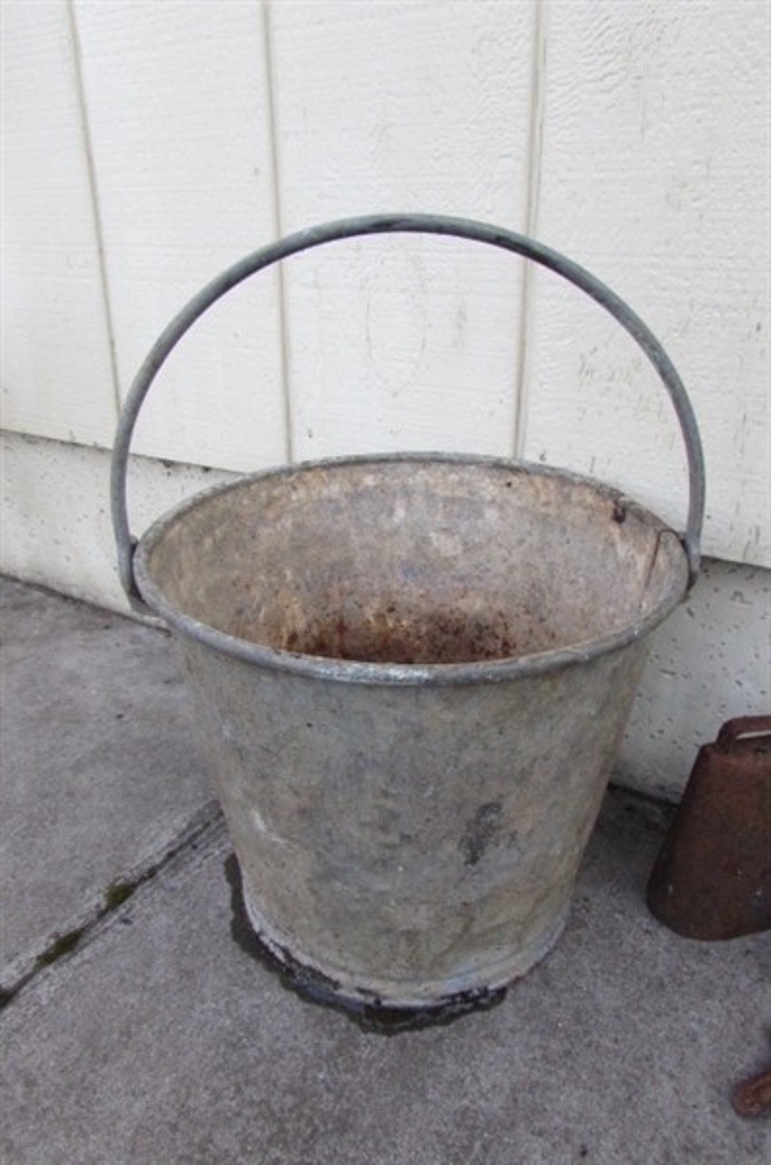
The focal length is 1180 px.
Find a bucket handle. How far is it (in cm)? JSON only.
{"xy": [402, 226], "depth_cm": 60.7}
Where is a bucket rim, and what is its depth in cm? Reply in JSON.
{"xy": [406, 670], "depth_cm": 55.5}
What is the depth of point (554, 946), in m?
0.758
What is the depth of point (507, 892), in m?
0.680
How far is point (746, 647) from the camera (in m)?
0.823
